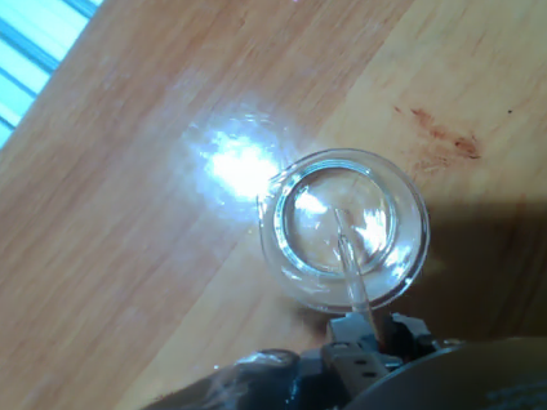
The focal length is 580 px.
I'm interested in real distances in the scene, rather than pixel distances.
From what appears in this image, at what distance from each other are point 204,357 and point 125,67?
0.198m

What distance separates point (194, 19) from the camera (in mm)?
380

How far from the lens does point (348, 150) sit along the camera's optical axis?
1.146ft

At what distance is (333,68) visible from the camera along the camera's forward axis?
37.6 cm

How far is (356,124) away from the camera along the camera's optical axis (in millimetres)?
376

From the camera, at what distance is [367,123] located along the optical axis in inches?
14.78

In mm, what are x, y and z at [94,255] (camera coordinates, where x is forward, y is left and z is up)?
(389, 119, -34)

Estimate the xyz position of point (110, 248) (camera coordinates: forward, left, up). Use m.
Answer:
(0.388, 0.108, -0.029)

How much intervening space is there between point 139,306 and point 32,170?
115 mm

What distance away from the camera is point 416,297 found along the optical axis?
0.376 m

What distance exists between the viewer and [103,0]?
1.260ft

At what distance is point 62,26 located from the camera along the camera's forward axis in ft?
1.271

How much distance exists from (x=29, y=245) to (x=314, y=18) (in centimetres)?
24.0

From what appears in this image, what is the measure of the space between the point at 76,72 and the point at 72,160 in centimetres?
5.8

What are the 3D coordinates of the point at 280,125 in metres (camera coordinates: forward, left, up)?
(0.379, -0.005, 0.052)

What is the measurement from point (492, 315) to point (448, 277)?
1.43 inches

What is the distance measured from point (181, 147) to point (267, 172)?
59mm

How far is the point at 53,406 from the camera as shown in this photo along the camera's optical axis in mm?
393
